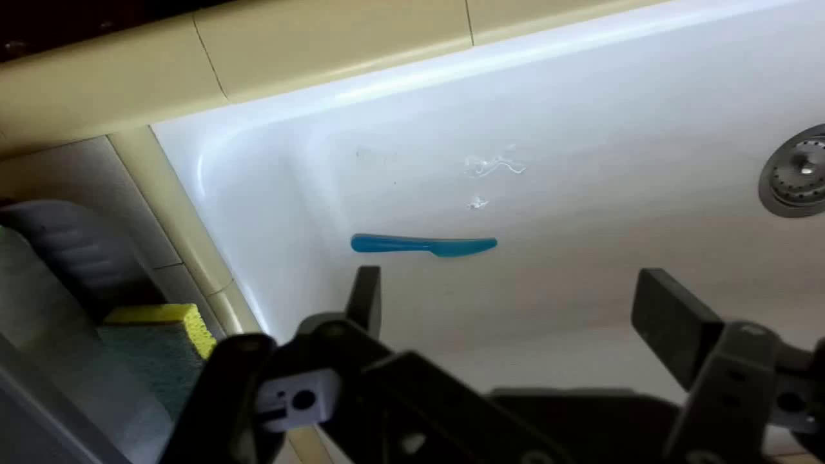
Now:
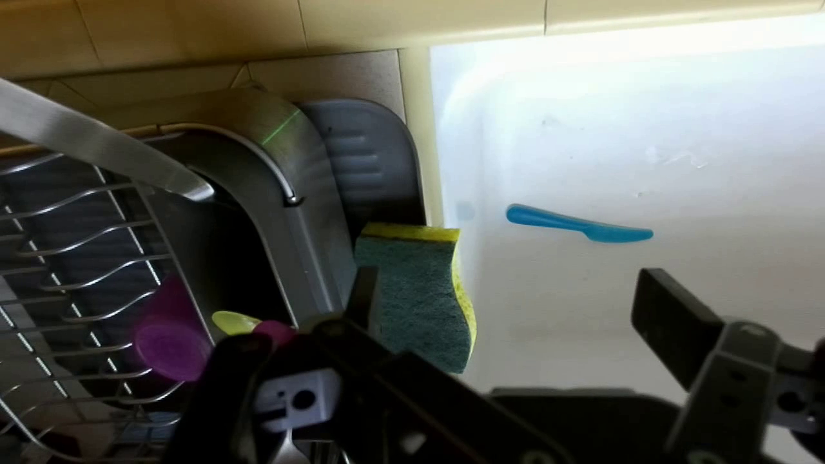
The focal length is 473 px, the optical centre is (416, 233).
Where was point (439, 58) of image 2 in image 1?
[166, 132]
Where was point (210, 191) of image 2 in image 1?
out of view
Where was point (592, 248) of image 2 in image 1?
[443, 263]
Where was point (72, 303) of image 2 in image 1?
out of view
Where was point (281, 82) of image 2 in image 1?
[10, 181]
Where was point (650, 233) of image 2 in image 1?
[493, 241]
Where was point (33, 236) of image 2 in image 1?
out of view
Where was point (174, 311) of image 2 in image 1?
out of view
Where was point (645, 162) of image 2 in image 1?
[466, 176]
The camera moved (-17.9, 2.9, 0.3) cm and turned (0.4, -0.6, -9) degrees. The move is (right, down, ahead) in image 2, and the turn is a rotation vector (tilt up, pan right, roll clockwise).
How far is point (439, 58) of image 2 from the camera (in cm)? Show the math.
Match in image 1: (166, 132)
Lens distortion: small
Without the rotation = (166, 132) rotated by (-0.4, 0.6, 9) degrees = (191, 99)
Disparity in x = 191 - 439 = -248 px
Pixels from centre = 191 - 416 = -225 px
Depth = (focal length * move right - pixels from centre * move ahead) / disparity = (473 * (-17.9) - (-225) * 0.3) / (-248) = (-8466.7 - (-67.5)) / (-248) = -8399.2 / (-248) = 33.9 cm
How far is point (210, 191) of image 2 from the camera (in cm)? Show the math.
Match in image 1: out of view, so can't triangulate
Depth ≈ 22.1 cm
